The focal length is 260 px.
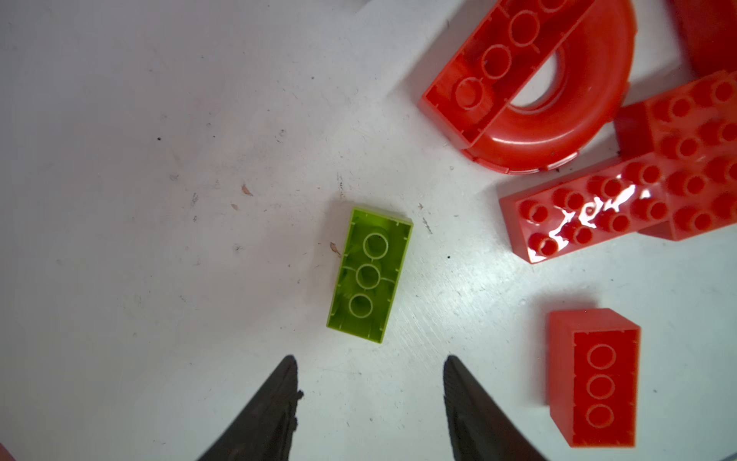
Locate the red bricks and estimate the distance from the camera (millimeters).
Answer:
(590,208), 120 millimeters

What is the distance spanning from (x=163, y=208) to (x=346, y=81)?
135 millimetres

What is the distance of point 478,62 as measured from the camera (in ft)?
0.373

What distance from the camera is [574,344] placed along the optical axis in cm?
12.7

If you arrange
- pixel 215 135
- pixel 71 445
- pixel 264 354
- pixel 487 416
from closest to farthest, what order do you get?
1. pixel 487 416
2. pixel 215 135
3. pixel 264 354
4. pixel 71 445

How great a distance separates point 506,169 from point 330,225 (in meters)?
0.099

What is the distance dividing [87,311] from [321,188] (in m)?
0.190

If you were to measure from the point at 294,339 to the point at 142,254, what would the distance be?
113 millimetres

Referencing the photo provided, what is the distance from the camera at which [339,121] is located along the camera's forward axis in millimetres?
143

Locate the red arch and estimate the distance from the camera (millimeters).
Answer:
(559,119), 124 millimeters

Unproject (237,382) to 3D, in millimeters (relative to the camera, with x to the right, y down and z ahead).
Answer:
(-90, 100, 177)

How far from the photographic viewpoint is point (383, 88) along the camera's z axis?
0.451ft

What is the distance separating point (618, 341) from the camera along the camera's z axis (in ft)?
0.404

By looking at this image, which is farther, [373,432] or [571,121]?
[373,432]

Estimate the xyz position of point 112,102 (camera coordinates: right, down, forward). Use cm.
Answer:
(-15.5, -7.0, 15.5)

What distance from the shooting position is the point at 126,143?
15.8 cm

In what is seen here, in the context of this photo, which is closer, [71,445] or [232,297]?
[232,297]

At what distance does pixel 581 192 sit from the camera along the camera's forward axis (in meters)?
0.116

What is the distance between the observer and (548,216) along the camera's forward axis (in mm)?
120

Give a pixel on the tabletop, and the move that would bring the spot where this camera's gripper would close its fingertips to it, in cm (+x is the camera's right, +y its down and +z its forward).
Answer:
[159, 239], offset (-13.3, -4.3, 7.2)
